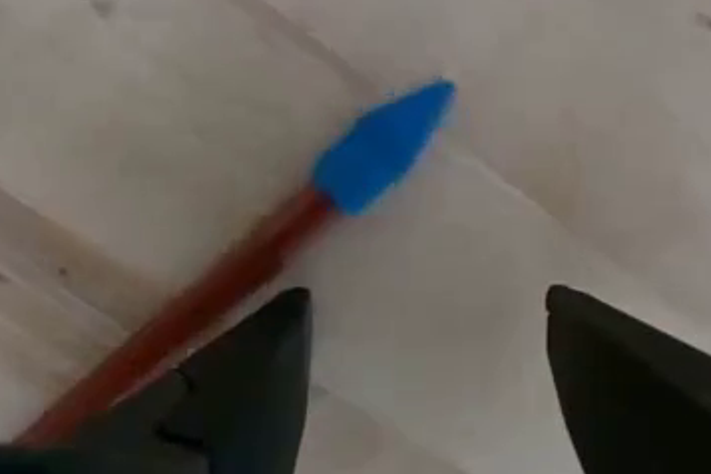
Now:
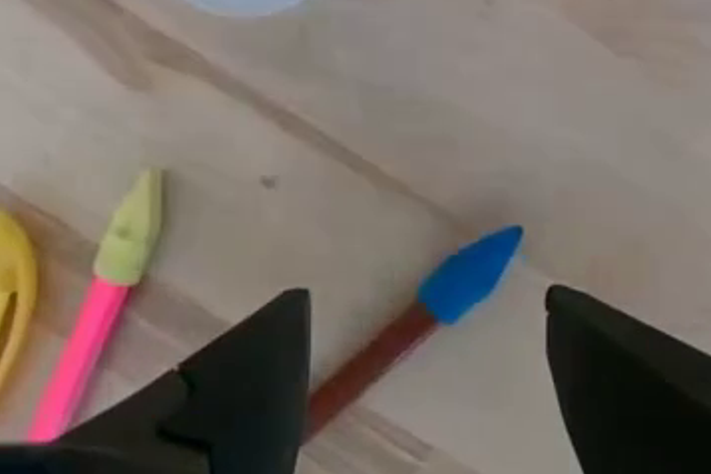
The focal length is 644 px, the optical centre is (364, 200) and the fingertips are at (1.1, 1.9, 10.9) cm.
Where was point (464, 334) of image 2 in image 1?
[369, 227]
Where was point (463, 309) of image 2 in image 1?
[369, 196]
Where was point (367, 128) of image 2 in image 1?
out of view
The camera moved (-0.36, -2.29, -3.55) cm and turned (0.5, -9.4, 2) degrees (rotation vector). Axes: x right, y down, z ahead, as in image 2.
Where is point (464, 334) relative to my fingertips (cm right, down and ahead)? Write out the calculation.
Match in image 1: (369, 227)
Lens distortion: small
With the camera's turn undone = (369, 227) rotated by (-0.5, 9.4, -2) degrees = (477, 231)
Disparity in y = 231 - 334 = -103 px
Pixels from centre = 231 - 200 = 31 px
Depth = (focal length * move down - pixels from centre * move ahead) / disparity = (644 * (-2.29) - 31 * (-3.55)) / (-103) = (-1474.76 - (-110.05)) / (-103) = -1364.71 / (-103) = 13.2 cm
Right of the camera = (x - centre x) * depth / focal length = (464 - 364) * 13.2 / 644 = 2.0 cm
Down from the camera = (y - centre y) * depth / focal length = (334 - 200) * 13.2 / 644 = 2.7 cm
From the fingertips = (right, down, depth) - fingertips = (2.0, 2.7, 13.2) - (1.1, 1.9, 10.9) = (0.9, 0.8, 2.3) cm
Would closing now pinch that exact spot? no
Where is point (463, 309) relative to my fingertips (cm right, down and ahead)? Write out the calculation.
Match in image 1: (369, 196)
Lens distortion: small
With the camera's turn undone = (369, 196) rotated by (-0.5, 9.4, -2) degrees = (476, 200)
Disparity in y = 200 - 309 = -109 px
Pixels from centre = 200 - 200 = 0 px
Depth = (focal length * move down - pixels from centre * move ahead) / disparity = (644 * (-2.29) - 0 * (-3.55)) / (-109) = (-1474.76 - 0) / (-109) = -1474.76 / (-109) = 13.5 cm
Right of the camera = (x - centre x) * depth / focal length = (463 - 364) * 13.5 / 644 = 2.1 cm
Down from the camera = (y - centre y) * depth / focal length = (309 - 200) * 13.5 / 644 = 2.3 cm
From the fingertips = (right, down, depth) - fingertips = (2.1, 2.3, 13.5) - (1.1, 1.9, 10.9) = (1.0, 0.4, 2.6) cm
Would closing now pinch that exact spot? no
